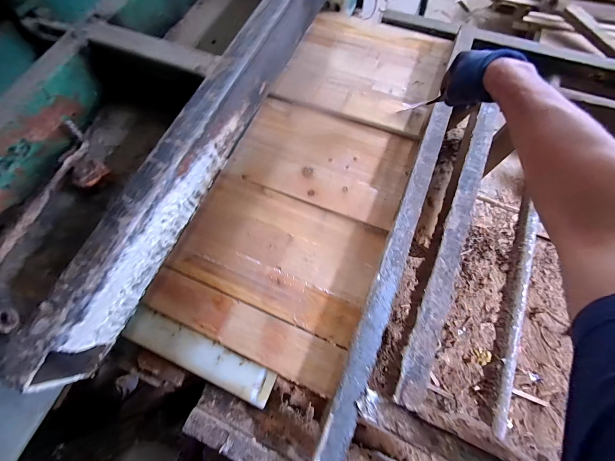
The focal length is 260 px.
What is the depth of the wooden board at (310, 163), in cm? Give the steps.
Opposite edges: (245, 133), (405, 189)
Actual span: about 37.3 cm
Apparent span = sqrt((405 - 245)^2 + (189 - 133)^2) = 170 px
Depth = focal length * actual span / apparent span = 260 * 37.3 / 170 = 57.0 cm
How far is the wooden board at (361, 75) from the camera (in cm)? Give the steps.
Opposite edges: (296, 49), (437, 91)
Actual span: about 36.9 cm
Apparent span = sqrt((437 - 296)^2 + (91 - 49)^2) = 147 px
Depth = focal length * actual span / apparent span = 260 * 36.9 / 147 = 65.3 cm
